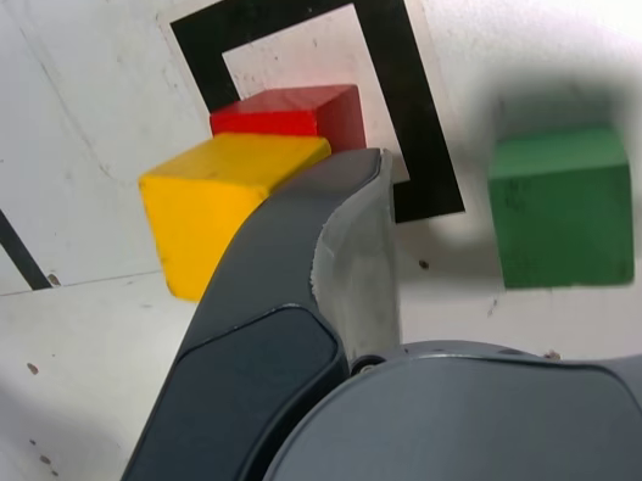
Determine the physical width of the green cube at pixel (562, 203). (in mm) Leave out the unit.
39
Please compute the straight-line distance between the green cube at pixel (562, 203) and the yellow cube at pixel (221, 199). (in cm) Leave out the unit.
9.5
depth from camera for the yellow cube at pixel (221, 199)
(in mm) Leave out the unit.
123
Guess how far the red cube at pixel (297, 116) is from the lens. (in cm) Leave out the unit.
15.2
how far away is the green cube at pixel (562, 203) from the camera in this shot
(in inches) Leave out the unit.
5.4
